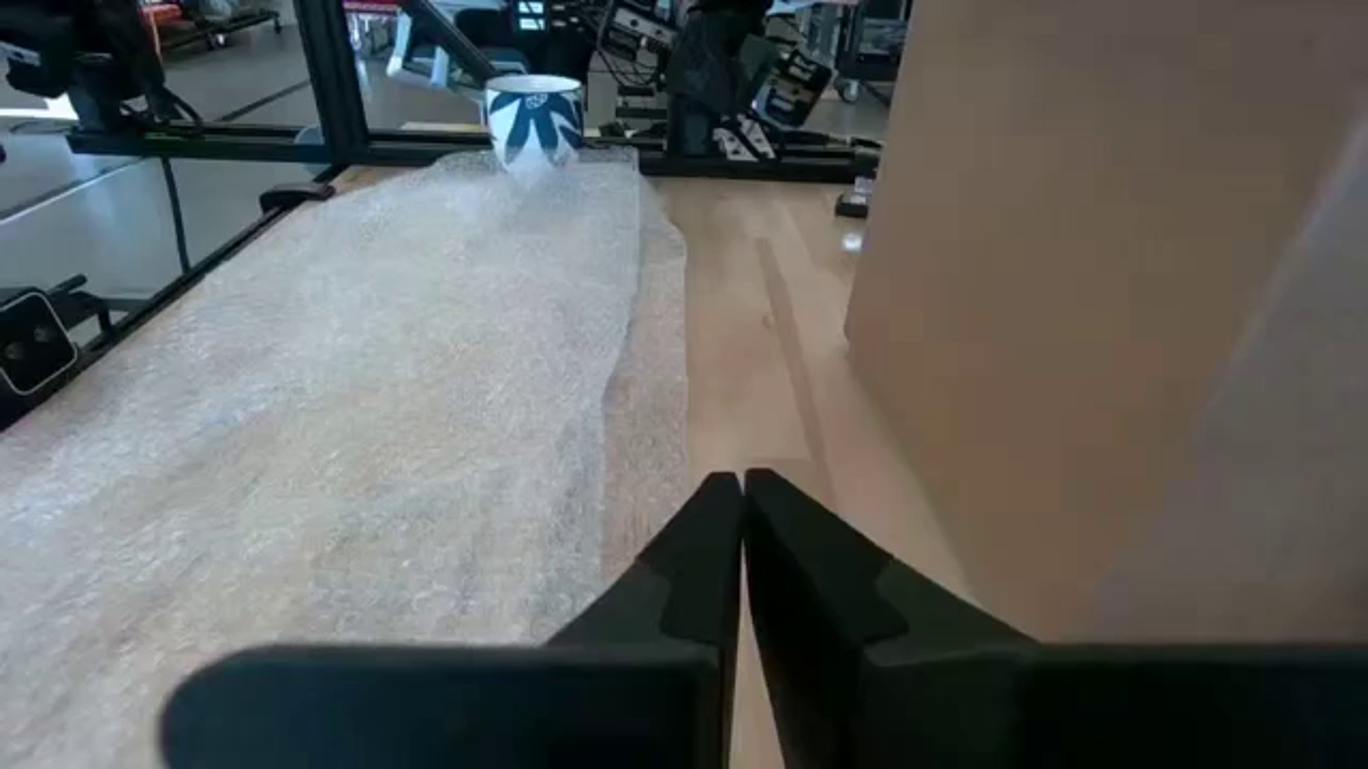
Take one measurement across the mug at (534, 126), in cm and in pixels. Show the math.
True size ≈ 7.8 cm
Endpoints: (490, 126), (582, 126)
Size in pixels = 582 - 490 = 92 px
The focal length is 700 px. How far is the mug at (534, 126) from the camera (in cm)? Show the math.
Depth = focal length · true size / size in pixels = 700 · 7.8 / 92 = 59.3 cm
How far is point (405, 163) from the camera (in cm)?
74.0
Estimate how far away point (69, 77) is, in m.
0.670
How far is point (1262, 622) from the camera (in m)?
0.233
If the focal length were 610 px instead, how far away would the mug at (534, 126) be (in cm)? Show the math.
Depth = focal length · true size / size in pixels = 610 · 7.8 / 92 = 51.7 cm
